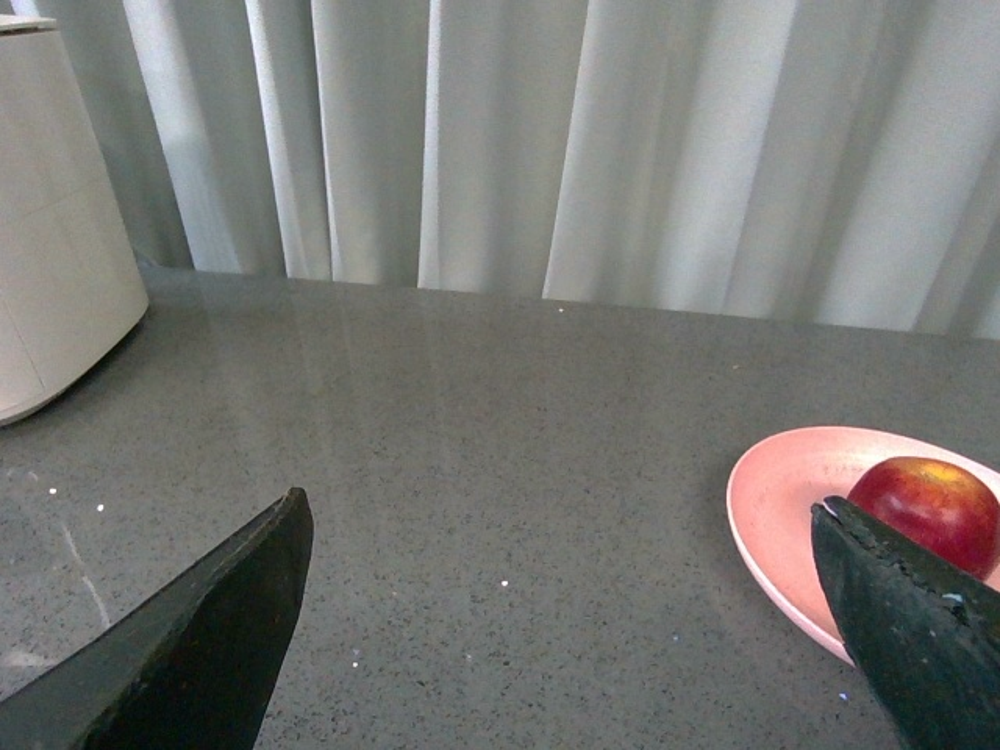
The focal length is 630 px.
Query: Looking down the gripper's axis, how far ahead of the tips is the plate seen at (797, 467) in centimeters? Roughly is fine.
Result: 29 centimeters
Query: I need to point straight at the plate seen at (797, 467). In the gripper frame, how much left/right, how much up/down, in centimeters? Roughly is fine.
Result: right: 21 centimeters, down: 22 centimeters
